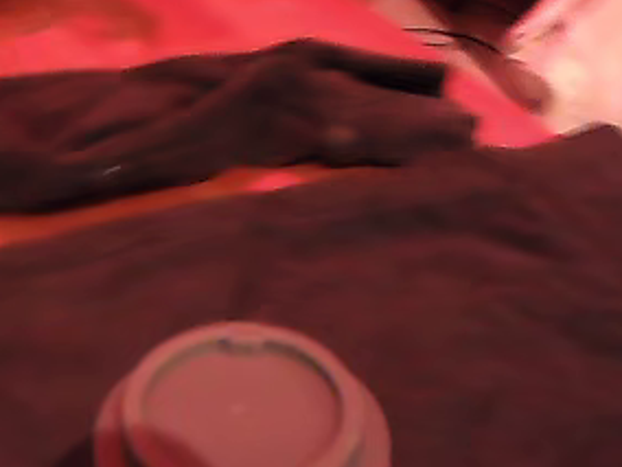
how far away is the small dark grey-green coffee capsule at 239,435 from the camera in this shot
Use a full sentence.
The range from the camera to the small dark grey-green coffee capsule at 239,435 is 10.1 centimeters.

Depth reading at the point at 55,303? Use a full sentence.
Relative to the camera, the point at 55,303 sits at a depth of 31.9 centimeters.

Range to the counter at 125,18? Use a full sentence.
The distance from the camera to the counter at 125,18 is 51.2 centimeters.

